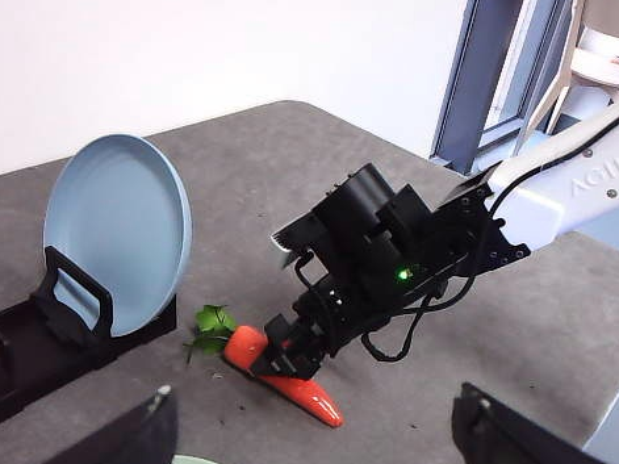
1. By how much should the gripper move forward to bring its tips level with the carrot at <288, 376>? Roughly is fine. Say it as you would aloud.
thirty-eight centimetres
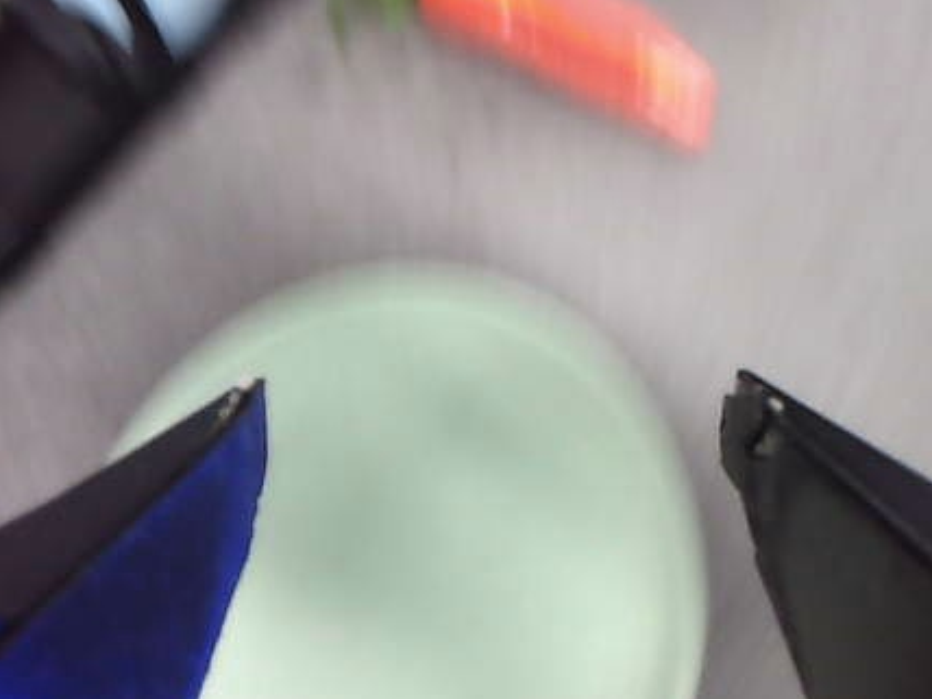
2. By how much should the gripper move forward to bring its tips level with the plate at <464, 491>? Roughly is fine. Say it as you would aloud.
sixteen centimetres
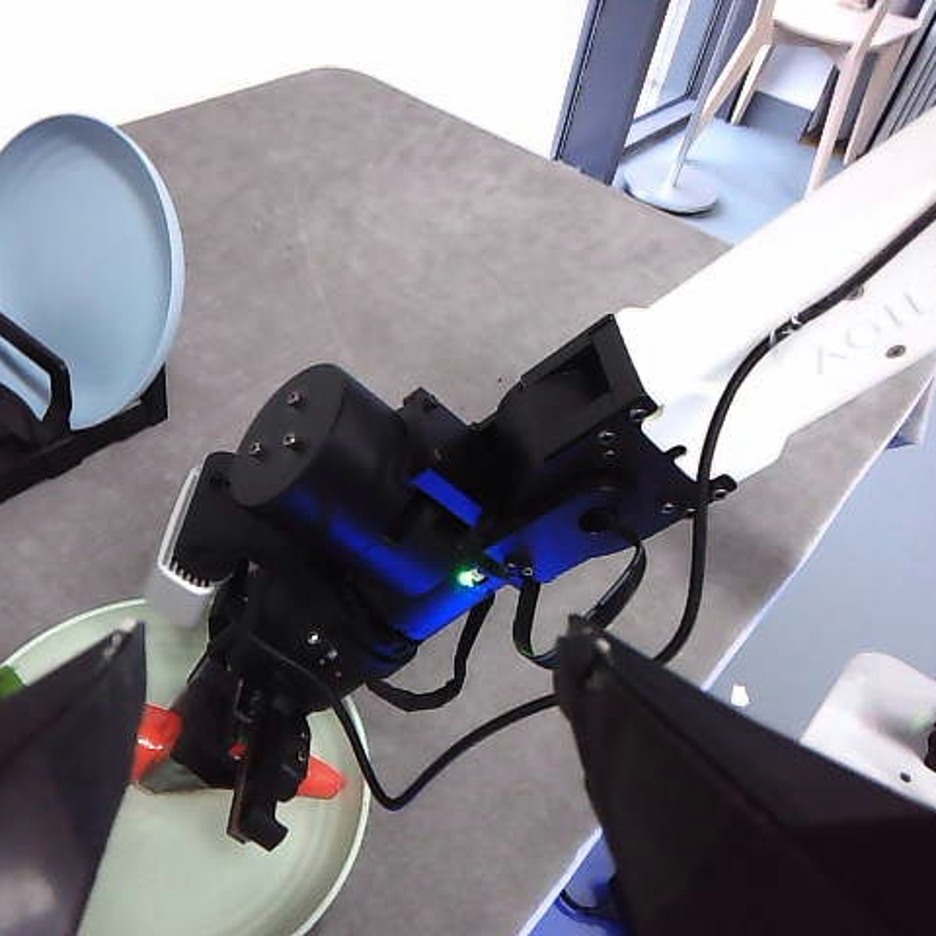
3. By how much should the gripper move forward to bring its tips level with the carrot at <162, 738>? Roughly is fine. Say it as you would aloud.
twenty-two centimetres
